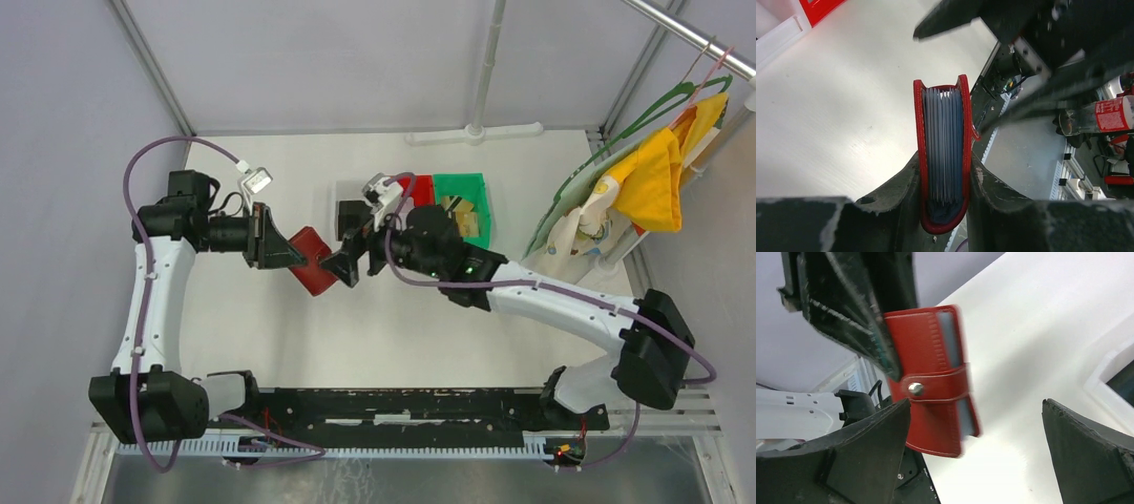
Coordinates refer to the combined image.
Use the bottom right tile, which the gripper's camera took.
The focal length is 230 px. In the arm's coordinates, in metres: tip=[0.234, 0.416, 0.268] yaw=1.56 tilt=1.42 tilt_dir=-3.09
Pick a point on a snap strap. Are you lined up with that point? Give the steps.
Snap strap: pixel (937, 388)
Going straight down, the gripper lands at: (1037, 463)
Gap right in the image: about -0.020 m
Gap up in the image: about 0.007 m
Image right, in the arm's axes = (cos(yaw), sin(yaw)) = (cos(1.56), sin(1.56)) = (0.011, 1.000)
Image up, in the arm's axes = (-sin(yaw), cos(yaw)) = (-1.000, 0.011)
Move = gap right * image right + gap up * image up = -0.020 * (0.011, 1.000) + 0.007 * (-1.000, 0.011) = (-0.007, -0.020) m
New position = tip + move = (0.234, 0.416) + (-0.007, -0.020) = (0.227, 0.396) m
Length of the move = sqrt((-0.007)^2 + (-0.020)^2) = 0.021 m
Lined up (within 0.02 m)? 0.021 >= 0.02, so no
